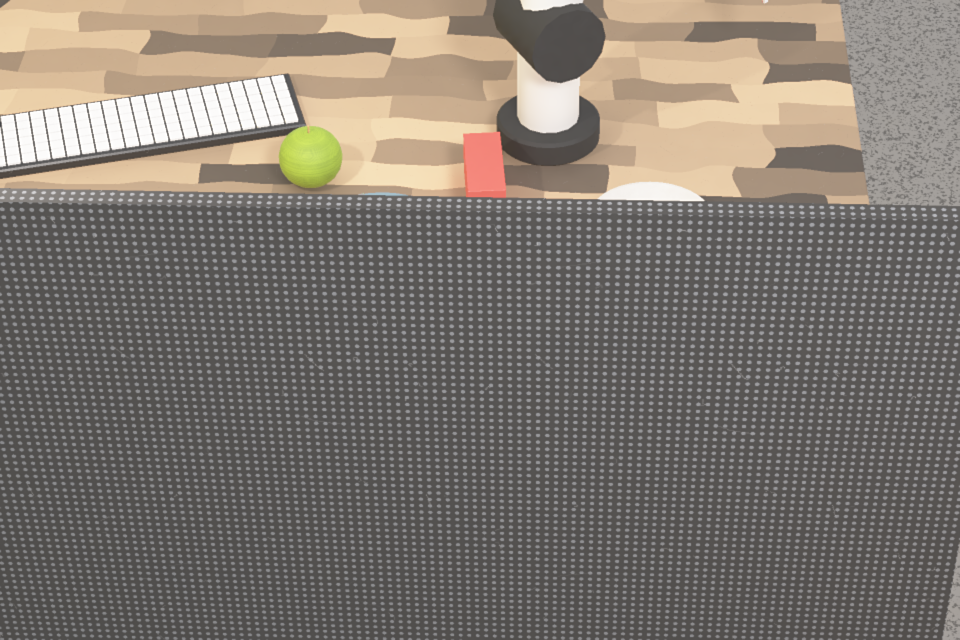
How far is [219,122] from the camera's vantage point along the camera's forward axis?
9.324ft

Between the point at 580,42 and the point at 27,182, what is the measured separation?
2.387 feet

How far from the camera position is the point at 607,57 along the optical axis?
2982 millimetres

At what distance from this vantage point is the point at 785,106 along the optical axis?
9.456 feet

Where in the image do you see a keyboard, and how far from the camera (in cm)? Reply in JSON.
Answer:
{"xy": [148, 125], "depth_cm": 283.9}

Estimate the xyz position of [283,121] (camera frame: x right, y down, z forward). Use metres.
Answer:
(-0.257, -0.260, 2.842)

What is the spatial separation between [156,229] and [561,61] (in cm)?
92.9

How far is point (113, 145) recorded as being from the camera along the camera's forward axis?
9.201ft

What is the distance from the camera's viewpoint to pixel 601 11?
10.089 feet

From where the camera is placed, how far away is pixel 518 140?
9.096ft

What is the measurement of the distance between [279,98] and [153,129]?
0.174 meters

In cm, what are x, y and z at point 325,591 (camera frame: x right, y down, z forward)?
(-15.4, 27.0, 216.1)

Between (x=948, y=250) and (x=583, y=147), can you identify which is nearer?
(x=948, y=250)

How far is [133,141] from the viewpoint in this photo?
2.811m

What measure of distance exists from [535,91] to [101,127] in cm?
57.4

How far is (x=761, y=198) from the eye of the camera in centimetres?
272.4

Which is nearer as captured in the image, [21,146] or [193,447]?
[193,447]

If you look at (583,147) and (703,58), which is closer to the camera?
(583,147)
